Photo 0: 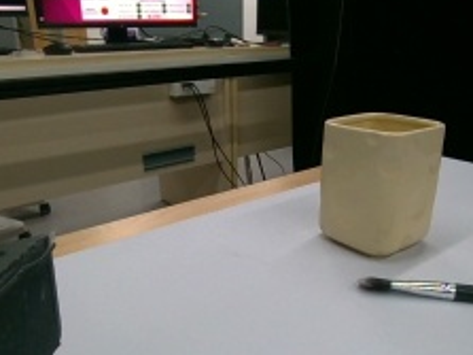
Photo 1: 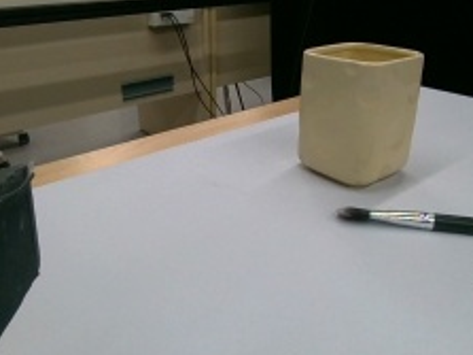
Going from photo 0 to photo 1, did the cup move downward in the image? no
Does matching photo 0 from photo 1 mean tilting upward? yes
